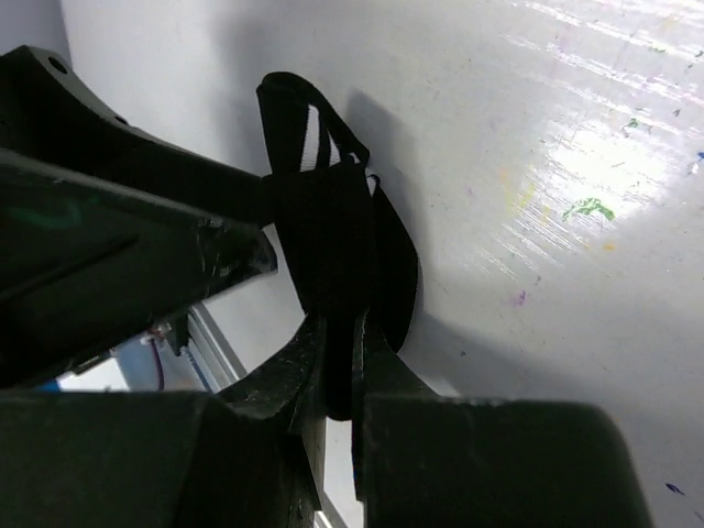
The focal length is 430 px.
How far does the camera sit from pixel column 507, row 386?
A. 47 millimetres
B. 76 millimetres
C. 195 millimetres
D. 122 millimetres
D
Estimate the distance between the camera and pixel column 481, row 234.
A. 116 millimetres
B. 167 millimetres
A
If I drew a straight line from pixel column 481, row 234 to pixel column 283, row 222, how long would it be?
A. 59 millimetres
B. 89 millimetres
C. 39 millimetres
A
How far does the camera sit from pixel column 364, row 33?
A. 129 millimetres
B. 60 millimetres
C. 88 millimetres
A
Which is farther from the spot the photo was taken from, pixel column 625, row 376 or pixel column 421, row 147?
A. pixel column 421, row 147
B. pixel column 625, row 376
A
Estimate the real-world distance between pixel column 507, row 386 and pixel column 421, row 147.
A. 140 millimetres
B. 72 millimetres
B
